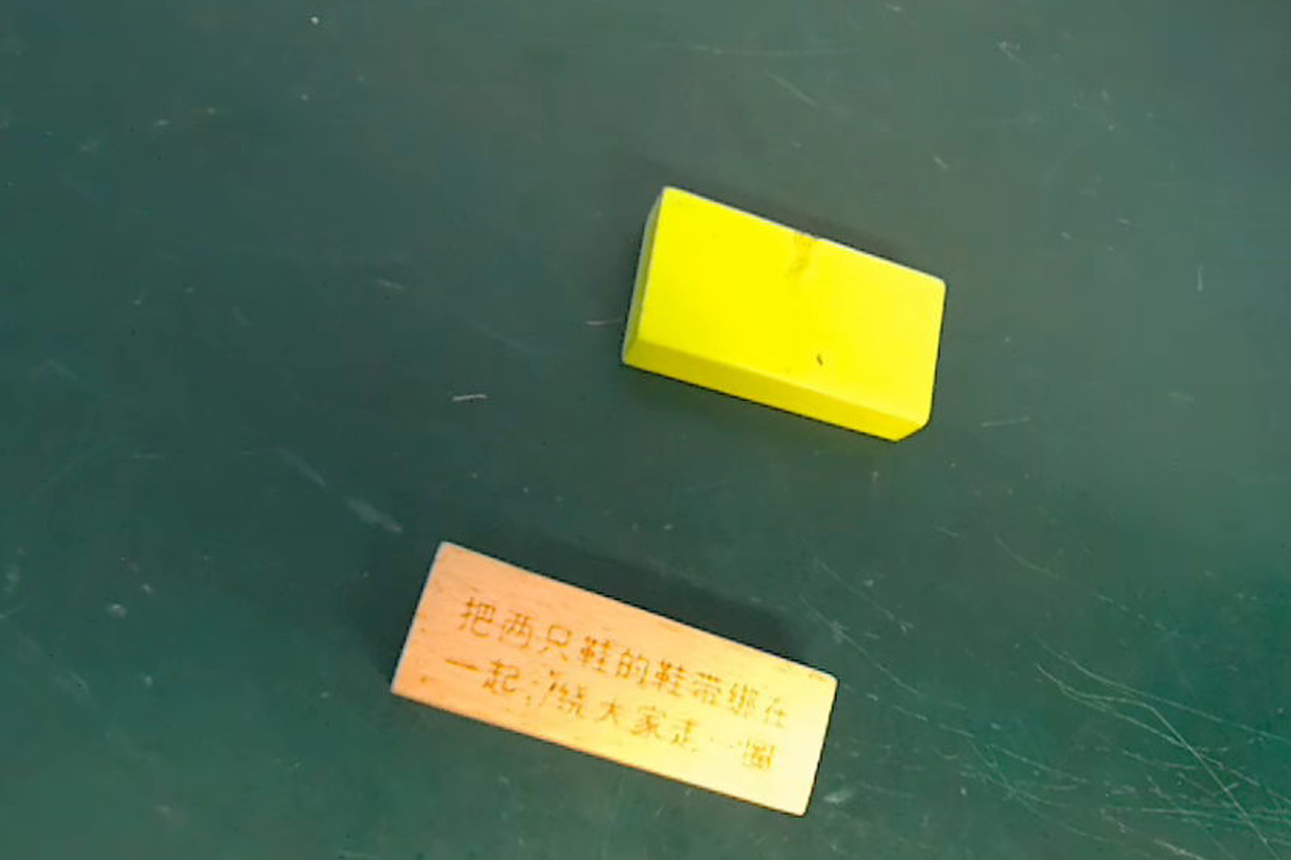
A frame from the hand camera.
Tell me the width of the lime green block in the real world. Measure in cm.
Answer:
3.0 centimetres
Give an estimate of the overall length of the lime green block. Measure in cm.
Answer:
5.8 centimetres
